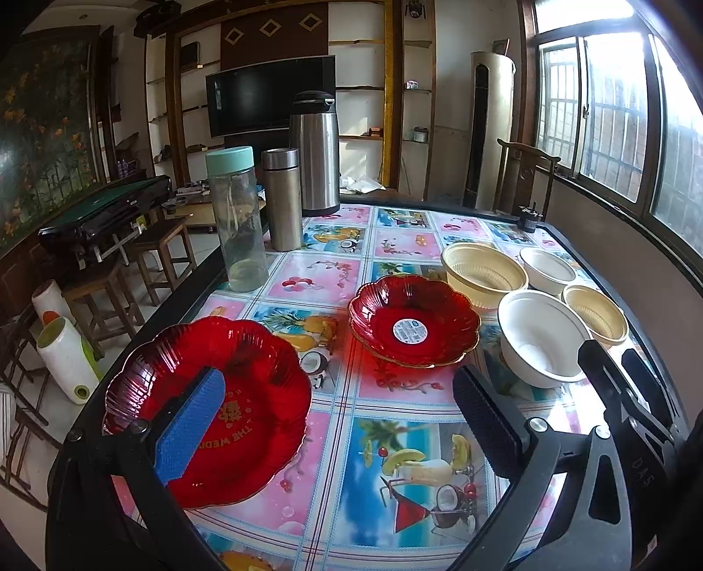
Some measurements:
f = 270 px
Operator: How far off is the point at (215, 286) from whoever took this picture, in millimetres? Answer in JSON.
Robot: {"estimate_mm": 408}
Operator: How far off is the point at (367, 134) from whoever took this picture, in millimetres? Answer in JSON.
Robot: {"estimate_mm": 2173}
Operator: How far off is the point at (423, 237) from whoever took this picture, in millimetres? Answer in JSON.
Robot: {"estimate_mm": 551}
Operator: How far off is the point at (326, 62) from whoever took this picture, in millimetres? Answer in JSON.
Robot: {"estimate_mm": 1691}
